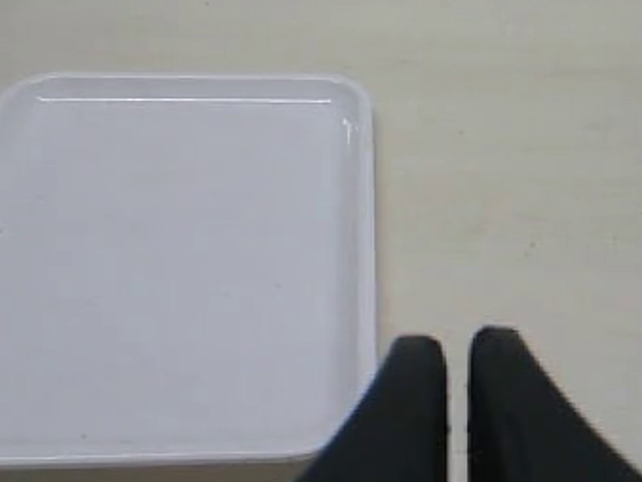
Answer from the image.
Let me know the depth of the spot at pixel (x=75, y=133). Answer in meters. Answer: The depth is 0.507 m.
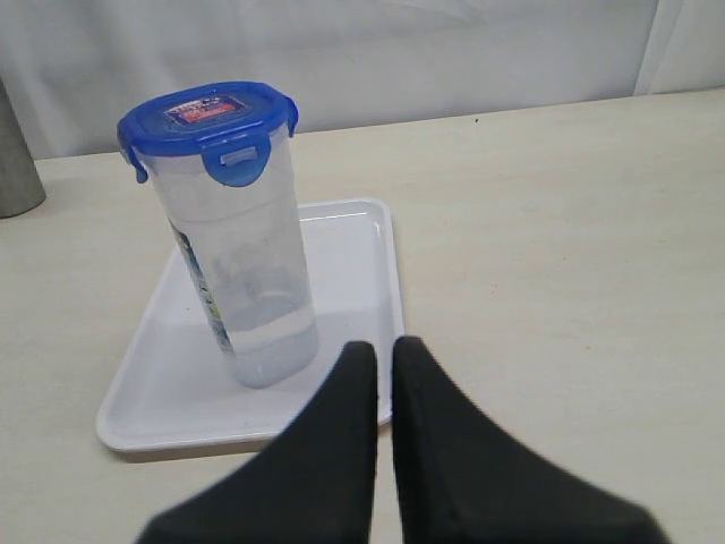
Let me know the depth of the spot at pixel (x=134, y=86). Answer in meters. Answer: The depth is 0.712 m.
